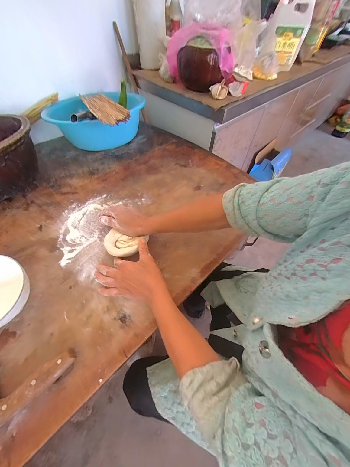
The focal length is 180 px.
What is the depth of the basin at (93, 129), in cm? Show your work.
Edges: (41, 112), (145, 104)
Actual size ~ 46.0 cm
Size in the image = sqrt((145 - 41)**2 + (112 - 104)**2) = 104 px
Distance from the camera = focal length * actual size / size in the image = 180 * 46.0 / 104 = 79.6 cm
